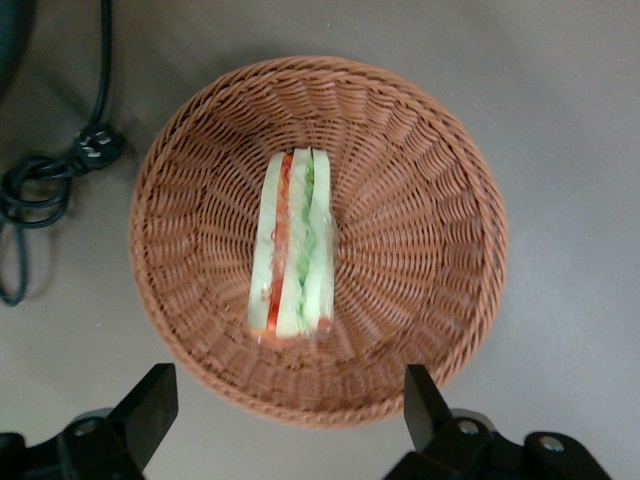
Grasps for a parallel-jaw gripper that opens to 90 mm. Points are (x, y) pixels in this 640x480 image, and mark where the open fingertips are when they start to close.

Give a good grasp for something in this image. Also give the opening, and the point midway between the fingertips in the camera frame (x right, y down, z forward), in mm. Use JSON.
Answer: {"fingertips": [[246, 240], [346, 241]], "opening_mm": 80, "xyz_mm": [-21, -3, 307]}

